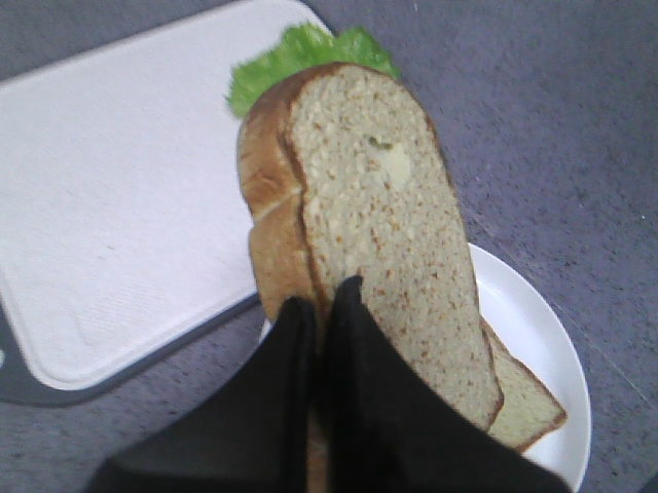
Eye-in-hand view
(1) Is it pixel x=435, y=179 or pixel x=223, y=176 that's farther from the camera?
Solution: I'd go with pixel x=223, y=176.
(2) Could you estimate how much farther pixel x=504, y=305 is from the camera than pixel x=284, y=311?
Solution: 8.1 inches.
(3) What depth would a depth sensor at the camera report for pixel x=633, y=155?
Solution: The camera is 15.9 inches from pixel x=633, y=155.
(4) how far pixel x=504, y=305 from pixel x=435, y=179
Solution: 6.9 inches or so.
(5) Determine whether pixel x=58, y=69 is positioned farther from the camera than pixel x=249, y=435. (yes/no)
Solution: yes
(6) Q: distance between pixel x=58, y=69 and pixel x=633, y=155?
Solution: Around 17.9 inches, point to point.
